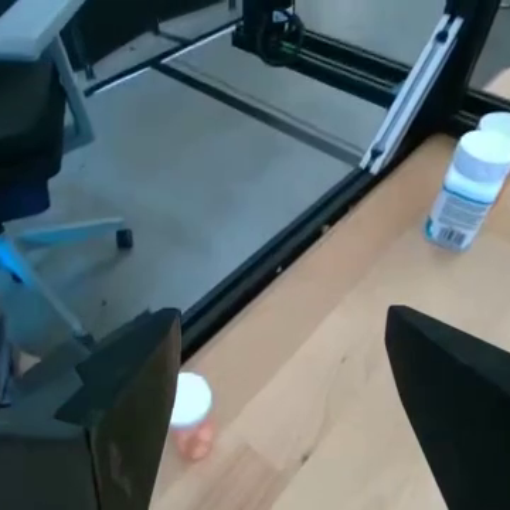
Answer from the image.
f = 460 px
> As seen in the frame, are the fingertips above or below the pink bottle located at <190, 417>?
The fingertips appear above the pink bottle located at <190, 417> in the frame.
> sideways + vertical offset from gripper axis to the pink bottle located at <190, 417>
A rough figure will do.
Aligning the claw with the pink bottle located at <190, 417> in the end effector's frame takes 1 inch to the left and 4 inches down.
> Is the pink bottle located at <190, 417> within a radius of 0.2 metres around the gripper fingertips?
yes
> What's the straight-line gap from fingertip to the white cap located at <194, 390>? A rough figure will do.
The white cap located at <194, 390> is 5 inches away.
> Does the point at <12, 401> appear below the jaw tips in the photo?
Yes.
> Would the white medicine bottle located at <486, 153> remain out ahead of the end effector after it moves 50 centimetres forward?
no
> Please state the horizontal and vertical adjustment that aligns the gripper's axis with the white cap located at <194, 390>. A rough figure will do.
Aligning the claw with the white cap located at <194, 390> in the tool frame takes 1 inch left and 3 inches down.
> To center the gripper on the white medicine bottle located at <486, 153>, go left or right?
For the white medicine bottle located at <486, 153>, it's right.
